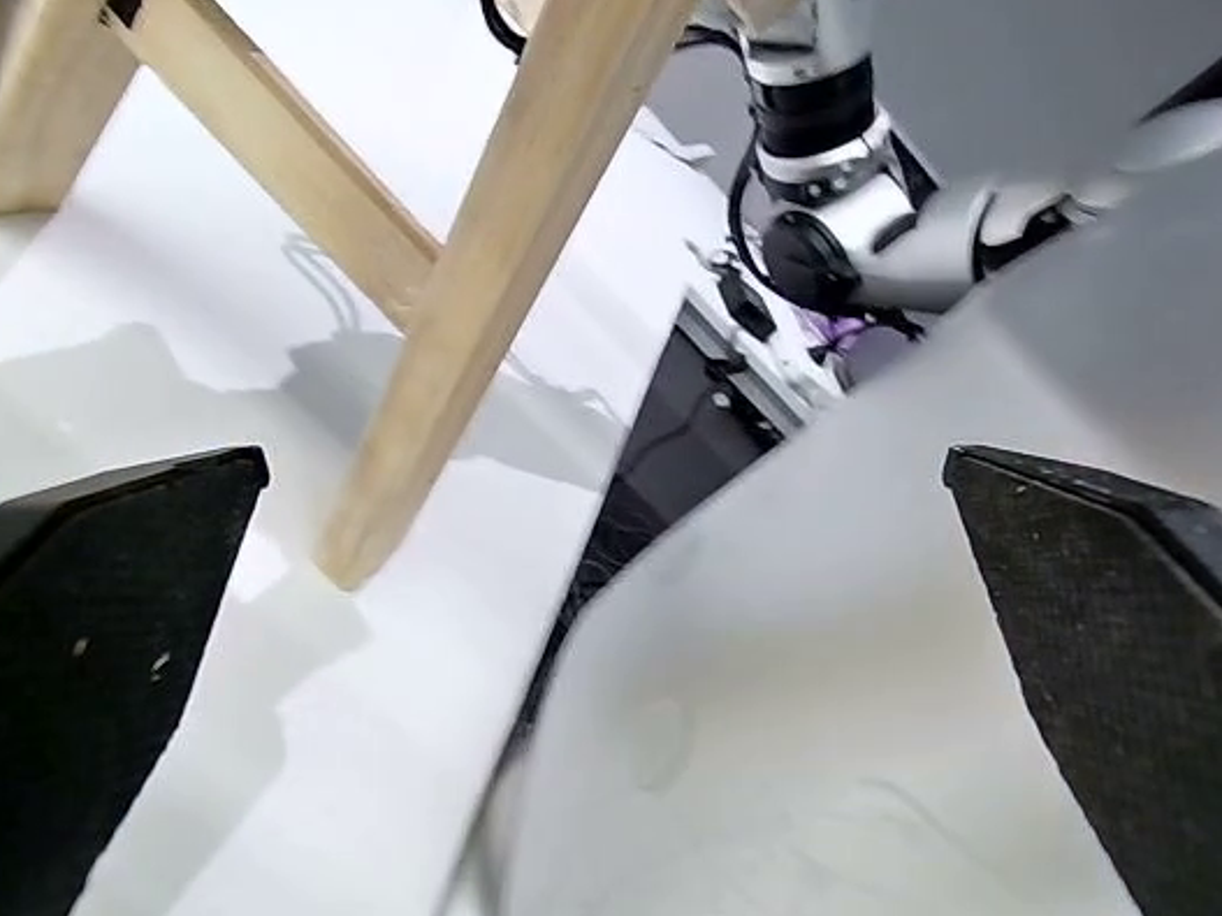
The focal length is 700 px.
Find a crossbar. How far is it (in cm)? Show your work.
Position in the image: (279, 144)
Endpoints: (242, 165), (308, 103)
Span in the image = sqrt((308 - 242)^2 + (165 - 103)^2) = 91 px
Actual span: about 2.8 cm
Distance from the camera = focal length * actual span / span in the image = 700 * 2.8 / 91 = 21.5 cm
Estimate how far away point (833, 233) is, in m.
0.390
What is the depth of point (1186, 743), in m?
0.060
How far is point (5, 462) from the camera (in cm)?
19.3
